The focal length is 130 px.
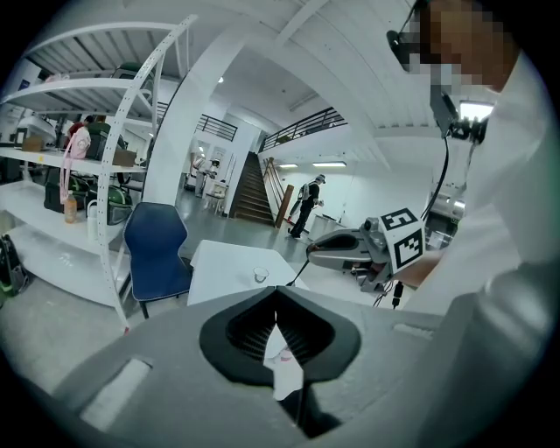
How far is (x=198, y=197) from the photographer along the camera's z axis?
402.7cm

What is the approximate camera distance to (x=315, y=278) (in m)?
2.10

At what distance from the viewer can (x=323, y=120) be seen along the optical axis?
2.83 metres

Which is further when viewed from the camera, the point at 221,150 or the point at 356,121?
the point at 221,150

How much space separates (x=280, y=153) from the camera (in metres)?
4.33

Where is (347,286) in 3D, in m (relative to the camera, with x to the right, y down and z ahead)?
(1.245, 1.156, 2.107)

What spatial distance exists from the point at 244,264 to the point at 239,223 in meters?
2.30

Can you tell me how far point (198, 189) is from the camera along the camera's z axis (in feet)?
13.14

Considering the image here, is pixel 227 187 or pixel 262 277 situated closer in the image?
pixel 262 277

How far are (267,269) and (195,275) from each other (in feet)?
1.43

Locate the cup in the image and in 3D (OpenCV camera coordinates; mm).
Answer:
(260, 275), at (-89, 247, 596)

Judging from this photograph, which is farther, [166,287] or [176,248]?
[176,248]

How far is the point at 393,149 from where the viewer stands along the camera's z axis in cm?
188.9

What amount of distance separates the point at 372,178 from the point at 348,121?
1736 mm

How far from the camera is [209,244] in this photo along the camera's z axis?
33.36 inches

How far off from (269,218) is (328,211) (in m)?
1.74

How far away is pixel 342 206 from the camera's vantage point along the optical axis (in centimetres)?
334.3

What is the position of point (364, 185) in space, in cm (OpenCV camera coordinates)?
(214.1, -93.5, 292.3)
